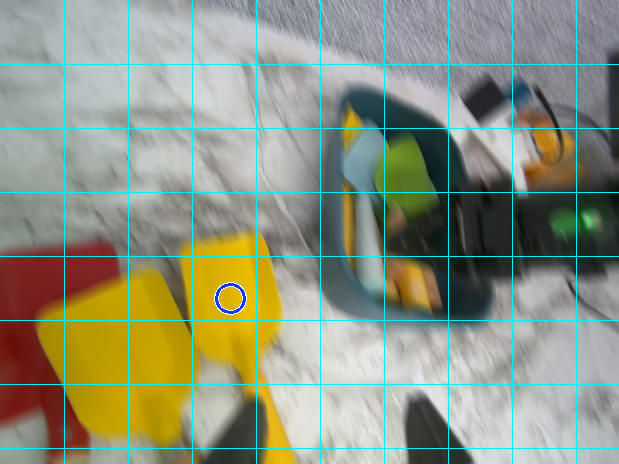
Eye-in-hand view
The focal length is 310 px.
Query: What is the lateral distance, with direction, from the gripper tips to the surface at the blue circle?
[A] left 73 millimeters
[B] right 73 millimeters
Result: A
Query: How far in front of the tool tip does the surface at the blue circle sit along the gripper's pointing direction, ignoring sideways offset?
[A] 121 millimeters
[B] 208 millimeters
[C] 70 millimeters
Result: A
